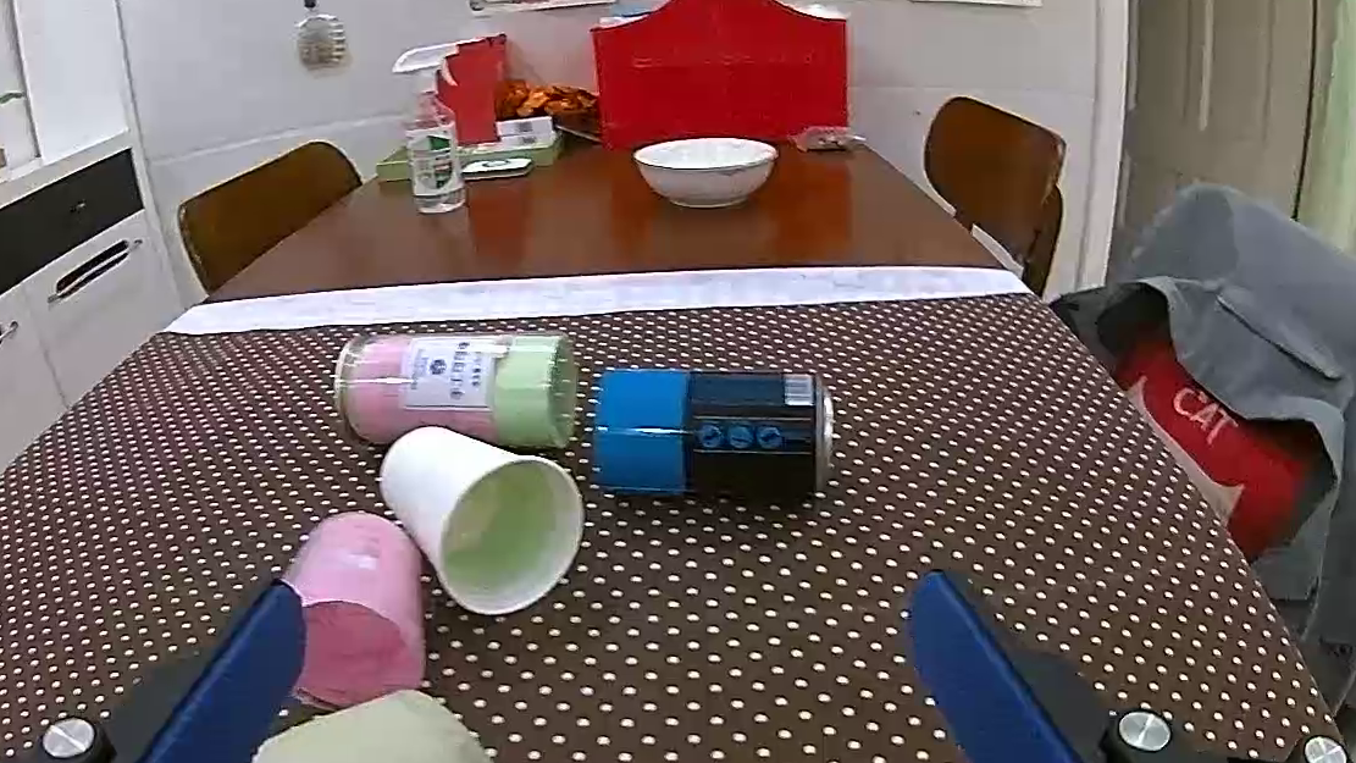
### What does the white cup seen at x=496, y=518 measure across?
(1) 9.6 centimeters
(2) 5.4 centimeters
1

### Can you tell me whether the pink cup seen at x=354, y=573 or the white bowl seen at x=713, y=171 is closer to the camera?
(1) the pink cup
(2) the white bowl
1

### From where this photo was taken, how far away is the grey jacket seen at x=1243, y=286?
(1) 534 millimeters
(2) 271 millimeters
1

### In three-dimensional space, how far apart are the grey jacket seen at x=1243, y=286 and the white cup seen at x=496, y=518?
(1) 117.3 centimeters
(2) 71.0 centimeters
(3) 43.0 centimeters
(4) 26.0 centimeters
2

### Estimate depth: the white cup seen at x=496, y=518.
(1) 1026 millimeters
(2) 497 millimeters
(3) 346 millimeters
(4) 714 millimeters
3

